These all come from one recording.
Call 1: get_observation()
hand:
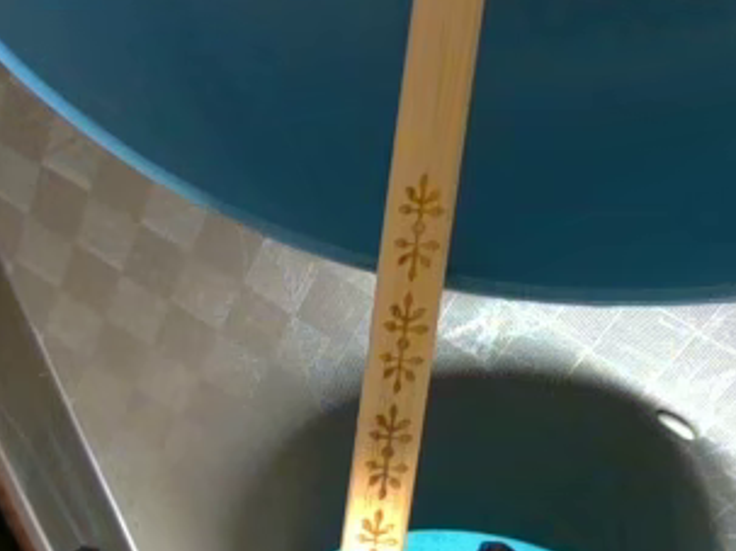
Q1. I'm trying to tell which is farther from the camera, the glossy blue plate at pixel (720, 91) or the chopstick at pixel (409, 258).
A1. The glossy blue plate.

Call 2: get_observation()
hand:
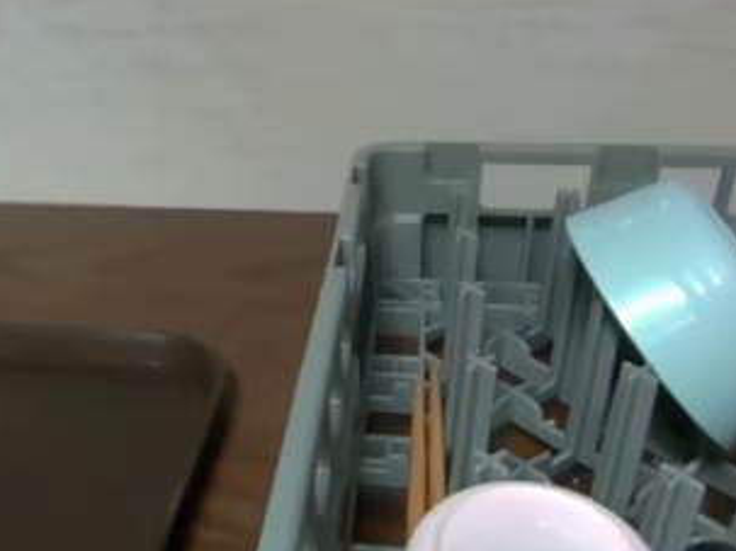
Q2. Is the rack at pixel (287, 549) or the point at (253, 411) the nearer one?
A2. The rack at pixel (287, 549).

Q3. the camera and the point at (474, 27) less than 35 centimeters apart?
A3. No.

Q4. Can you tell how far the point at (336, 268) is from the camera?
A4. About 32.0 centimeters.

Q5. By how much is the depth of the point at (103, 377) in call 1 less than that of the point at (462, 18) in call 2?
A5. 38.8 centimeters.

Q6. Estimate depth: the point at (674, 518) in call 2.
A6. About 23.6 centimeters.

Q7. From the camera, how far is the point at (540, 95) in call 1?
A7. About 11.6 centimeters.

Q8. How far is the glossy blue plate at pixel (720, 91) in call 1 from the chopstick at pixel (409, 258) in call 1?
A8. About 5.1 centimeters.

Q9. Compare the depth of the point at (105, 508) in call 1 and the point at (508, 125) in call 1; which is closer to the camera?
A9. The point at (508, 125) in call 1.

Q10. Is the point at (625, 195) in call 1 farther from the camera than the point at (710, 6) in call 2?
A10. No.

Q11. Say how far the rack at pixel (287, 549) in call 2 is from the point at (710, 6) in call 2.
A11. About 49.8 centimeters.

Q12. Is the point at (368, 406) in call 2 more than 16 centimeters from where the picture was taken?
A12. Yes.

